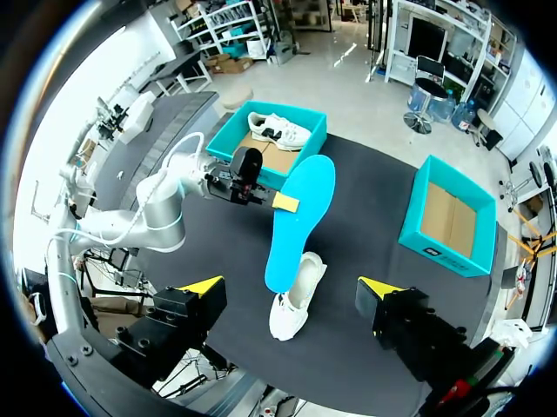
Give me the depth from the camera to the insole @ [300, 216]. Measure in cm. ~30.6 cm
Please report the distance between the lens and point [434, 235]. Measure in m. ~0.506 m
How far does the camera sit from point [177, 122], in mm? ~997 mm
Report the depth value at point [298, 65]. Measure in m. ~2.279 m
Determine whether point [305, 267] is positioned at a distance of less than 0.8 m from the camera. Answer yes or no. yes
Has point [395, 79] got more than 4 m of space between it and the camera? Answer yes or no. no
